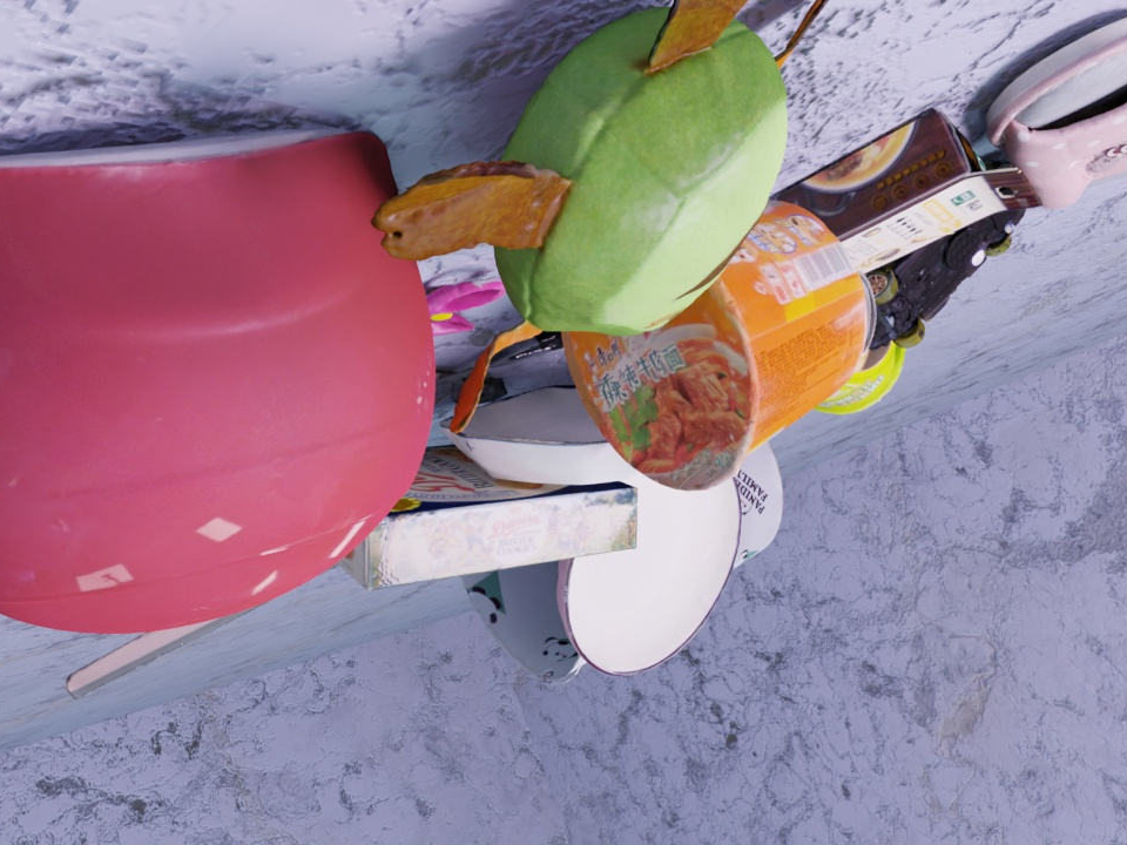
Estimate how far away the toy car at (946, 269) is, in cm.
73.2
